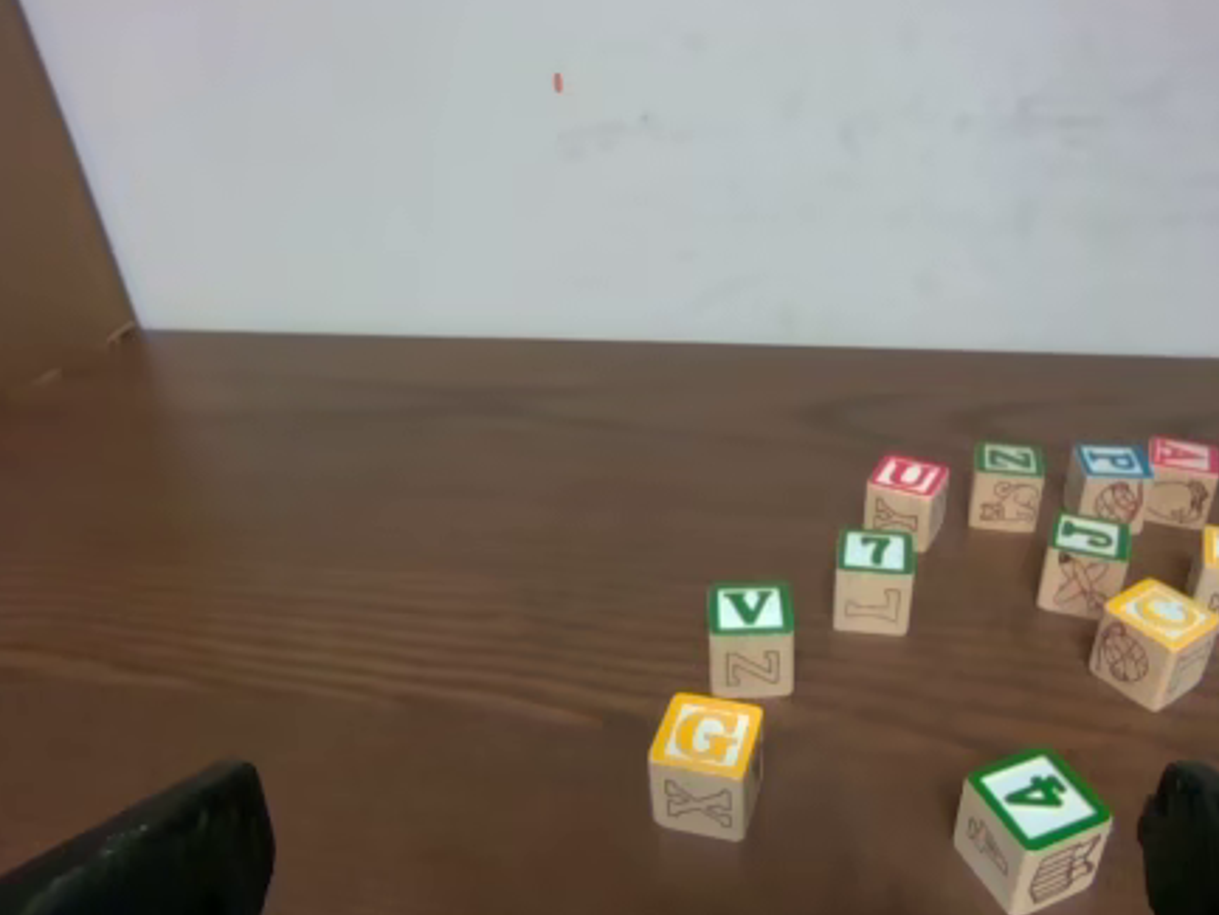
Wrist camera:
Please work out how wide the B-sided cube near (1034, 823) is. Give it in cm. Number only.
4
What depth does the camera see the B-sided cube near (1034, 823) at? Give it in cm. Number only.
25
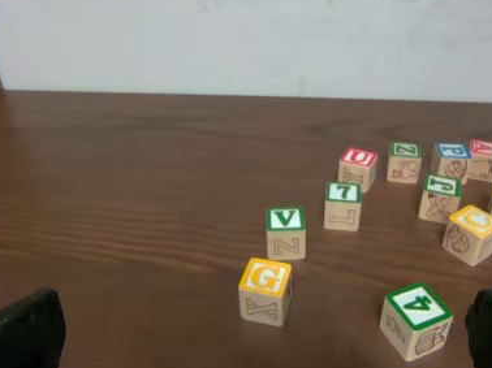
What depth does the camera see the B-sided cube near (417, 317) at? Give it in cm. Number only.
25
